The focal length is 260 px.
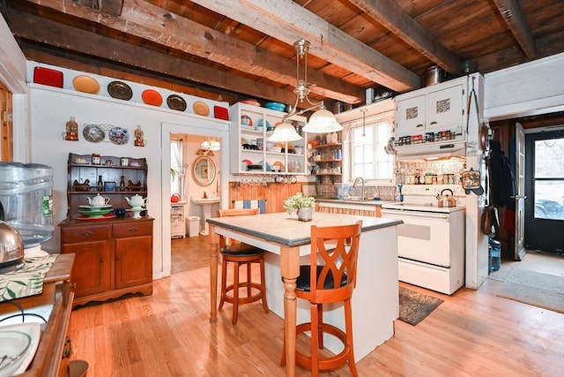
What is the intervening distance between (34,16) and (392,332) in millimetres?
4163

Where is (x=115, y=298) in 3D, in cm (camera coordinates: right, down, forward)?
(-173, 114, 274)

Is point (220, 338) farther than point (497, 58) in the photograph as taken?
No

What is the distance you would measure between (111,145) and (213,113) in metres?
1.45

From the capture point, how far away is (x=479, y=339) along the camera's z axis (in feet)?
6.70

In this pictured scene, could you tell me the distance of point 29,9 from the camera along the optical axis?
235 centimetres

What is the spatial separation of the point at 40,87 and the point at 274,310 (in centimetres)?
322

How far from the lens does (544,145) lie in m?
4.44

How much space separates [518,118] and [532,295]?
289 cm

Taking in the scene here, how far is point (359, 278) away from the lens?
1.85 metres

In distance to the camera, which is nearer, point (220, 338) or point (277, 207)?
point (220, 338)

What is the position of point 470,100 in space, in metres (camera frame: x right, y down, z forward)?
(2.15, -1.01, 3.02)

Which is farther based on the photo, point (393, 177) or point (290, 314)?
point (393, 177)

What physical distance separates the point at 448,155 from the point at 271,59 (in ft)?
8.01

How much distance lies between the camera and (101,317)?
2.40 m

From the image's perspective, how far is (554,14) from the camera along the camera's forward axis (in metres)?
2.50

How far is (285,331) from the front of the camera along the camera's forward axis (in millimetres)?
1498

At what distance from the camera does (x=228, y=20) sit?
2.47 metres

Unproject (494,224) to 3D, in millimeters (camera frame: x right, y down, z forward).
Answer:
(2524, 428, 3129)

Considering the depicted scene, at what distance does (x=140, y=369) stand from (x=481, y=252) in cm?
363

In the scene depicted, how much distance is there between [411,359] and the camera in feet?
5.95

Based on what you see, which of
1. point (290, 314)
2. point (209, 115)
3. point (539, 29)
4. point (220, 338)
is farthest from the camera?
point (209, 115)

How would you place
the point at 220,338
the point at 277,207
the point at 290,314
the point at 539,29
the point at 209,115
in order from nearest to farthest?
the point at 290,314 → the point at 220,338 → the point at 539,29 → the point at 209,115 → the point at 277,207
